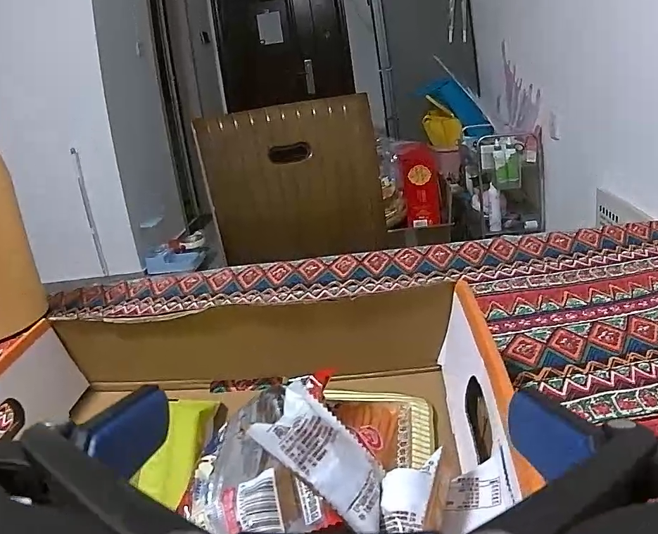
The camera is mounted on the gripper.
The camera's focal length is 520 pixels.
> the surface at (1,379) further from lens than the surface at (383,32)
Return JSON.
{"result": false}
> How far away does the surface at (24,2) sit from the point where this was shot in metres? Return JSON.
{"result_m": 2.26}
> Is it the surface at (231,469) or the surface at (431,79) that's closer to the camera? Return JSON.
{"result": "surface at (231,469)"}
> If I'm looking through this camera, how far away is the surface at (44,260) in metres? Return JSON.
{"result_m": 2.82}
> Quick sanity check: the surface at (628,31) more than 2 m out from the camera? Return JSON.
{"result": false}
